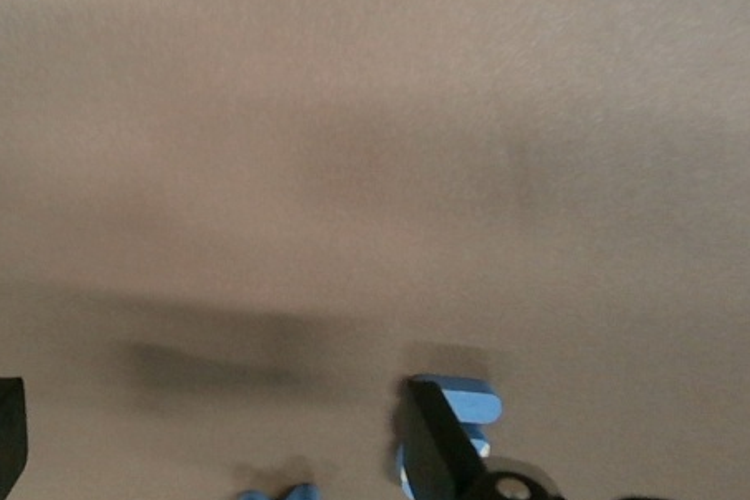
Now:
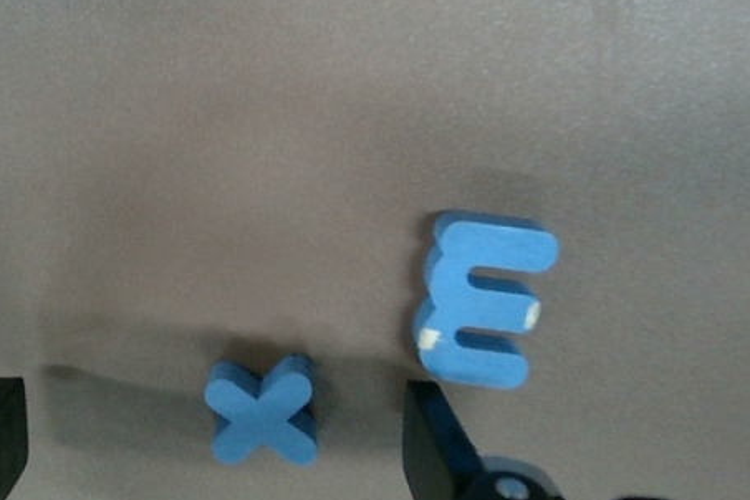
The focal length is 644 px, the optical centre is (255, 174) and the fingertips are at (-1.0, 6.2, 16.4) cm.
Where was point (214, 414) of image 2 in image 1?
out of view
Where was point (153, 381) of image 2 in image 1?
out of view
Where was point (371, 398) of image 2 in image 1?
out of view
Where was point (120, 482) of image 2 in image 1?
out of view
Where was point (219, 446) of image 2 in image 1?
out of view
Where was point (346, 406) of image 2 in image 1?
out of view
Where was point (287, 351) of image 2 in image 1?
[299, 481]
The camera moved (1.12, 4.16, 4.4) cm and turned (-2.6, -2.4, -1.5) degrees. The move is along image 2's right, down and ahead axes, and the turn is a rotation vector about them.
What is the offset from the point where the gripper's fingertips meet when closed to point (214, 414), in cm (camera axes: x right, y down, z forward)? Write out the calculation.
In image 1: out of view, so can't triangulate
Depth by eye ≈ 15.2 cm
Right of the camera = (x − centre x) × depth ÷ focal length = (214 − 255) × 15.2 ÷ 644 = -1.0 cm
Down from the camera = (y − centre y) × depth ÷ focal length = (414 − 174) × 15.2 ÷ 644 = 5.7 cm
Offset = (right, down, depth) − fingertips = (-1.0, 5.7, 15.2) − (-1.0, 6.2, 16.4) = (0.0, -0.5, -1.2) cm
Would the fingertips close on that exact spot? yes
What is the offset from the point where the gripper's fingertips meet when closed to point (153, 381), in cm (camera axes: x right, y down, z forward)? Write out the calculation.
In image 1: out of view, so can't triangulate
Depth by eye ≈ 15.1 cm
Right of the camera = (x − centre x) × depth ÷ focal length = (153 − 255) × 15.1 ÷ 644 = -2.4 cm
Down from the camera = (y − centre y) × depth ÷ focal length = (381 − 174) × 15.1 ÷ 644 = 4.9 cm
Offset = (right, down, depth) − fingertips = (-2.4, 4.9, 15.1) − (-1.0, 6.2, 16.4) = (-1.4, -1.3, -1.3) cm
Would the fingertips close on that exact spot? maybe
